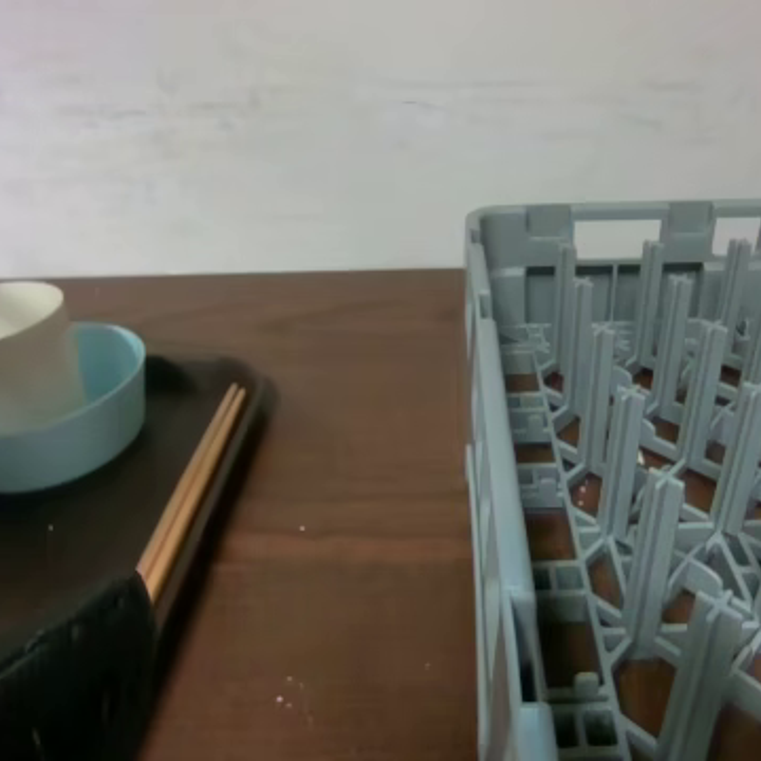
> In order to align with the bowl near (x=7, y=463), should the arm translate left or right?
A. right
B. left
B
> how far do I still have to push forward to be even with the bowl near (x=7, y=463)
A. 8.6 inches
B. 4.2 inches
A
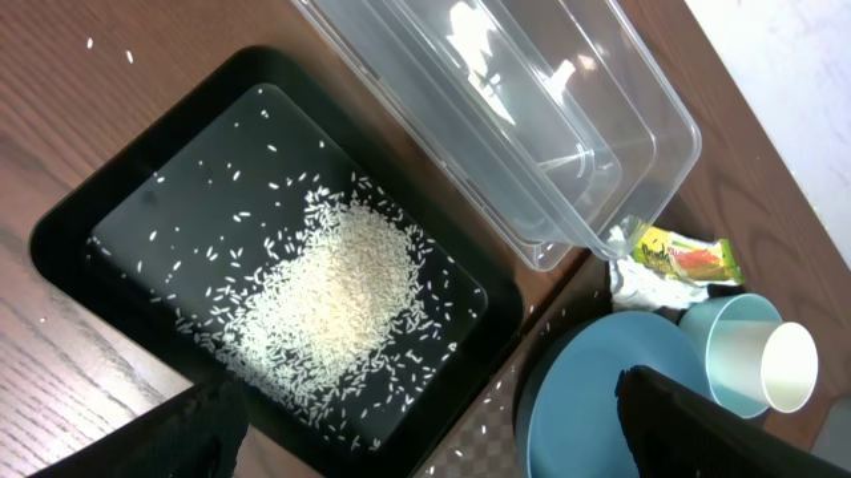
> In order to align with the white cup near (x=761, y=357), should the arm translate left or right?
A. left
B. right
B
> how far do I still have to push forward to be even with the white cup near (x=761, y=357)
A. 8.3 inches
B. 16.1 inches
A
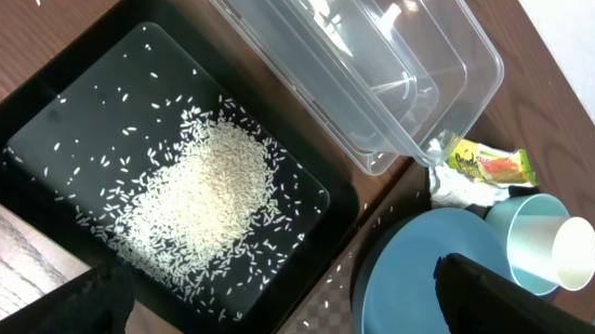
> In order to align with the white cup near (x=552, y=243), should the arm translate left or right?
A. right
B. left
A
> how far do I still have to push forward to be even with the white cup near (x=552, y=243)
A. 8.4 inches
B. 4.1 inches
A
